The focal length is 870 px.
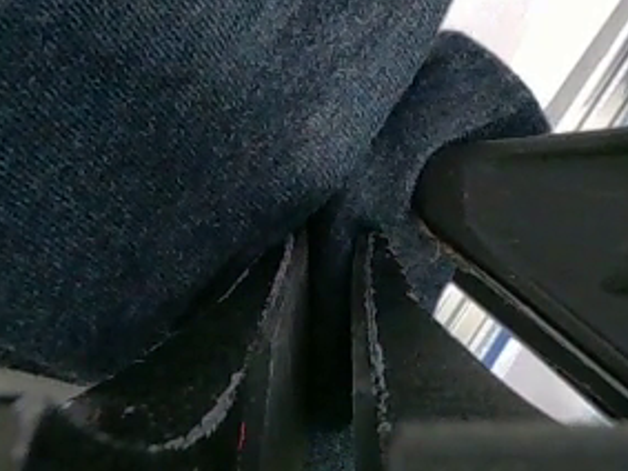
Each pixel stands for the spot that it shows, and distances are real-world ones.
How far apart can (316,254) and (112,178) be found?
42 millimetres

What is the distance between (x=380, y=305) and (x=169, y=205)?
0.03 meters

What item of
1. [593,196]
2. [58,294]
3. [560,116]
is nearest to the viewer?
[58,294]

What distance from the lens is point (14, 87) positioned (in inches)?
3.69

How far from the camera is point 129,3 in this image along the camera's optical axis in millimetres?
98

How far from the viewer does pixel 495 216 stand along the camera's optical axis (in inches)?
5.41

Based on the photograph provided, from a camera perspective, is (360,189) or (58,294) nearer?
(58,294)

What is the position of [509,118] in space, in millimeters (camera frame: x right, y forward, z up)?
(36, 158, 22)

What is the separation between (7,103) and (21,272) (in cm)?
2.2

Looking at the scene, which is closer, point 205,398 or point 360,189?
point 205,398

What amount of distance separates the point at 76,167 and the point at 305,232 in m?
0.04

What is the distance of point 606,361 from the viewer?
0.13 m

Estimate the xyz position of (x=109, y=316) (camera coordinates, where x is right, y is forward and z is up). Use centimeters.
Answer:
(-2.7, 12.0, -1.1)

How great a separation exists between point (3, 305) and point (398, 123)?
7.3 cm

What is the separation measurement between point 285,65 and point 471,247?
42mm

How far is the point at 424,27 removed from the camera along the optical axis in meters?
0.14

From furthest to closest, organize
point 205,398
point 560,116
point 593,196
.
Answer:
point 560,116 → point 593,196 → point 205,398

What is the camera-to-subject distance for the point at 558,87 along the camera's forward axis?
0.26m

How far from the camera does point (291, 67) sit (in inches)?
4.90

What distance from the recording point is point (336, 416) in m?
0.14

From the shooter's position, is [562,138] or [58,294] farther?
[562,138]

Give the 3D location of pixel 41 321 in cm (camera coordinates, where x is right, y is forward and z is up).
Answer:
(-3.4, 11.1, -1.0)

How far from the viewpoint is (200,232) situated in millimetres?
124
